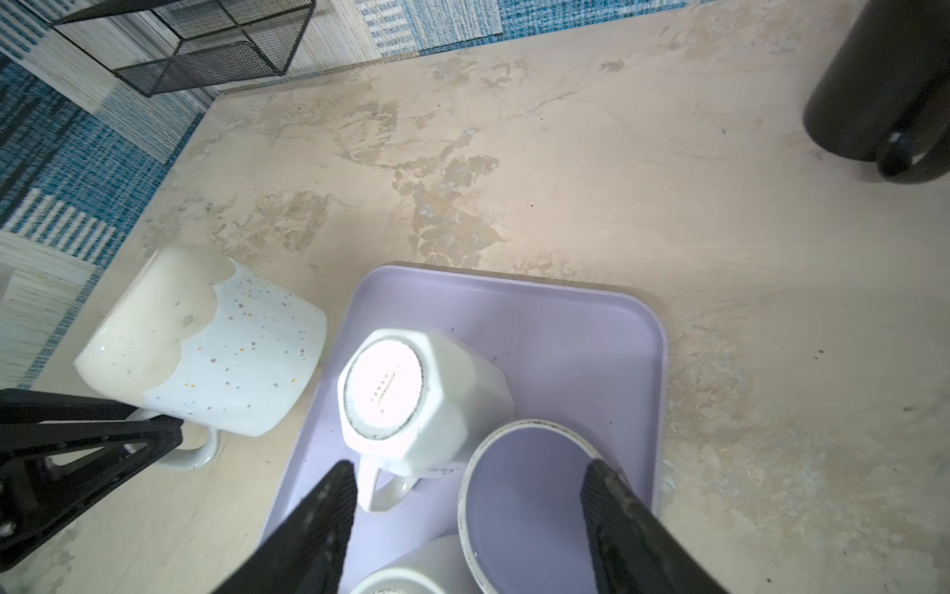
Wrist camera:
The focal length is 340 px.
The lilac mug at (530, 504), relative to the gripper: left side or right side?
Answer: right
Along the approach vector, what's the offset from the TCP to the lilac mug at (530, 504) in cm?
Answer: 3 centimeters
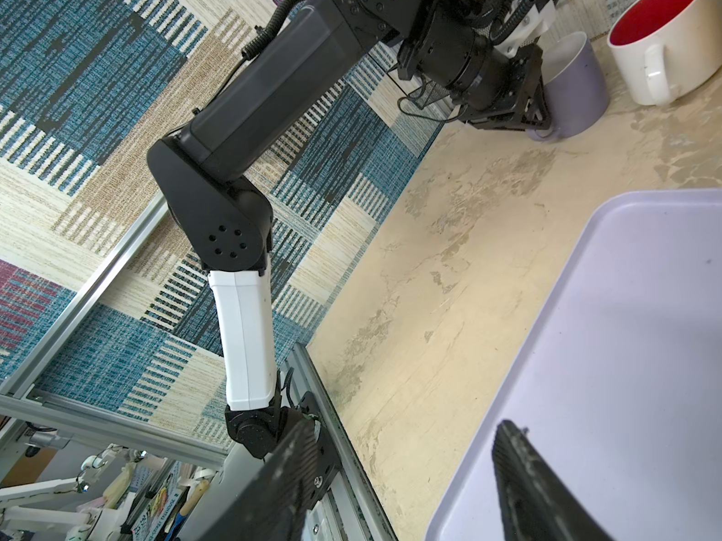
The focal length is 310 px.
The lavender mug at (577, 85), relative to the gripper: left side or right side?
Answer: right
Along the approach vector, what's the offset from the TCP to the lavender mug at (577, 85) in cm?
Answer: 36 centimeters
